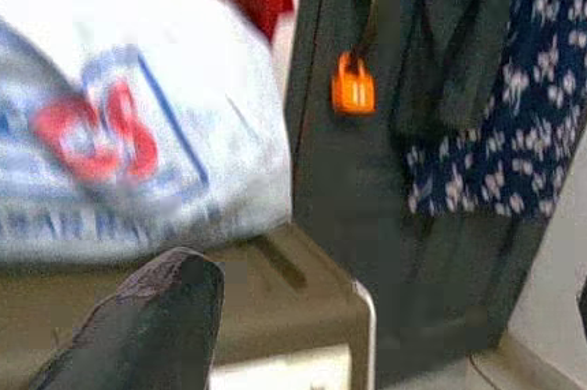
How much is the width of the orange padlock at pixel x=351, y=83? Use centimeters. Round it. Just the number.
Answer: 6
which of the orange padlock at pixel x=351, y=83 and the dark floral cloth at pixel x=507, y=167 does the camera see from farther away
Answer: dark floral cloth
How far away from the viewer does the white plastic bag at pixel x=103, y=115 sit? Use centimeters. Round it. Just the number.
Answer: 34
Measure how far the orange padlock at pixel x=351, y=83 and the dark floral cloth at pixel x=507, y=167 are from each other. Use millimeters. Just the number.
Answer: 403
